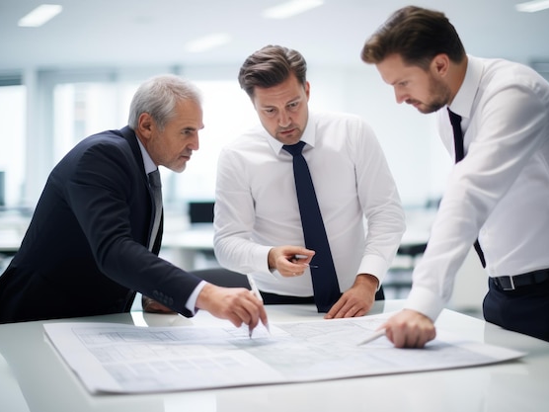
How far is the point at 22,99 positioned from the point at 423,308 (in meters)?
12.8

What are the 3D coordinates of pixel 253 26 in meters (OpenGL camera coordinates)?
(-0.32, 2.67, -9.26)

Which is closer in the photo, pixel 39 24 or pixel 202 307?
pixel 202 307

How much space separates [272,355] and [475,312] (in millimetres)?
5320

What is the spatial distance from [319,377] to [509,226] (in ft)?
2.36

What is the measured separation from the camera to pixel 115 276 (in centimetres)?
153

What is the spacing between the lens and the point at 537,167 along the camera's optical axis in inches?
59.1

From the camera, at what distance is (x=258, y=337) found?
4.77 ft

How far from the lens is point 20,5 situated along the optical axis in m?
8.17

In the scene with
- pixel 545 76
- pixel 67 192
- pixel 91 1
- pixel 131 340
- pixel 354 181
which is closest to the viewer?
pixel 131 340

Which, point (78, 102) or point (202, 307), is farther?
point (78, 102)

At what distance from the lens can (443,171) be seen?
12603 mm

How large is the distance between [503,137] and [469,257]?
4333mm

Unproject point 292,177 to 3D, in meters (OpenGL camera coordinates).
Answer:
(0.06, 0.10, -2.17)

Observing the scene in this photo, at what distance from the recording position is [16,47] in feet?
34.9

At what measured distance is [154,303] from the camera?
74.9 inches

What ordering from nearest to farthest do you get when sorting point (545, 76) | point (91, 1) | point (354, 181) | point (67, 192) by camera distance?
point (67, 192) → point (354, 181) → point (91, 1) → point (545, 76)

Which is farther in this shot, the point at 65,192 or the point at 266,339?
the point at 65,192

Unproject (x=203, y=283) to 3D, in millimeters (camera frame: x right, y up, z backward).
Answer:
(-168, -183, -1486)

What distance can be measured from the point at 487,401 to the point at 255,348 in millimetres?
514

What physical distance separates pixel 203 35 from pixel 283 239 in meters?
8.21

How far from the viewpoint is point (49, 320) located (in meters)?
1.73

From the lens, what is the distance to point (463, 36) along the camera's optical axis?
10.1 metres
